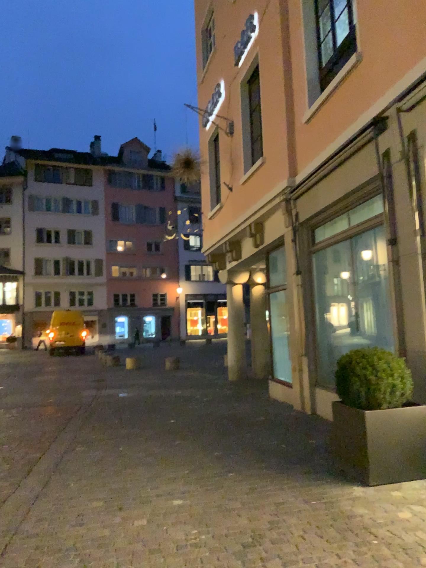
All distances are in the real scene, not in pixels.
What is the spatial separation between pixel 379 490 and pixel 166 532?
64.8 inches

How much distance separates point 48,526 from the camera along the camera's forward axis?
10.9 feet

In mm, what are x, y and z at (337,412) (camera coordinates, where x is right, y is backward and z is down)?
(1112, -4203, 1198)

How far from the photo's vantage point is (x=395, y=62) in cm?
444

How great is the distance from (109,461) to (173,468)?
76 cm

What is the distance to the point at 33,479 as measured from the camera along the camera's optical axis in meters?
4.35

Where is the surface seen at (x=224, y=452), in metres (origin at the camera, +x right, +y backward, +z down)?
(0.13, -4.93, 1.82)

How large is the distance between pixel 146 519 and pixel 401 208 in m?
3.49

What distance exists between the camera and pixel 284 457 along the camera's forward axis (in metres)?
4.63

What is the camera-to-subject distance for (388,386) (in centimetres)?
394

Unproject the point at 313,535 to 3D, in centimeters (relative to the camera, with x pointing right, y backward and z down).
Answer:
(62, -292, 159)

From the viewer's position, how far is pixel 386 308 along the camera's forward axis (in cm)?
478

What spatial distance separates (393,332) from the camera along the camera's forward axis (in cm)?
468

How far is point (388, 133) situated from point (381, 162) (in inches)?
11.0

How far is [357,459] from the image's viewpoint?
3875 mm

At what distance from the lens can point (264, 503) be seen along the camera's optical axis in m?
3.47
